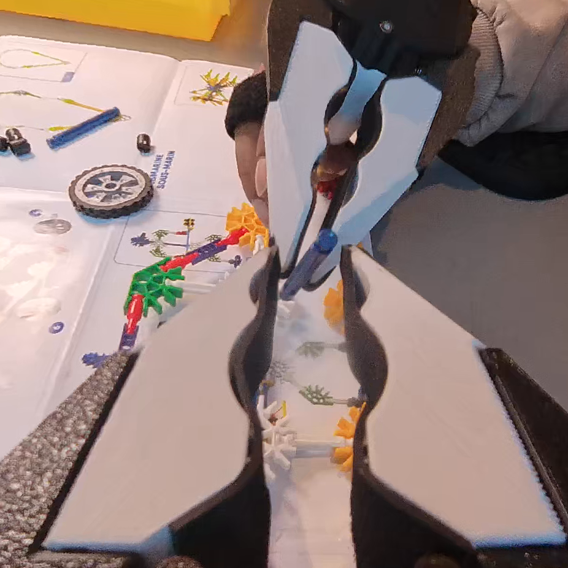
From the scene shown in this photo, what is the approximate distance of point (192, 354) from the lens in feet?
0.316

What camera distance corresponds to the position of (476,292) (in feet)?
0.889

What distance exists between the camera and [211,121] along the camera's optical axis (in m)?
0.366

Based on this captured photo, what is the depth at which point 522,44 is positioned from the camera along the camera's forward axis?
0.315 metres

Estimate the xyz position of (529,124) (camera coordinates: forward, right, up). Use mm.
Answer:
(352, 179, 116)

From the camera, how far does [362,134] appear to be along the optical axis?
0.208 m

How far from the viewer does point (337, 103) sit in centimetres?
20.1

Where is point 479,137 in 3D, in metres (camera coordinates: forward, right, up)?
(0.342, 0.138, 0.102)

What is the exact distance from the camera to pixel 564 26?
320 mm

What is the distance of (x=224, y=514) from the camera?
67 mm

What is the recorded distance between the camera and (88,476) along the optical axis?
0.237 feet

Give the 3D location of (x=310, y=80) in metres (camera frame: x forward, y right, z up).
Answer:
(0.192, 0.011, 0.078)
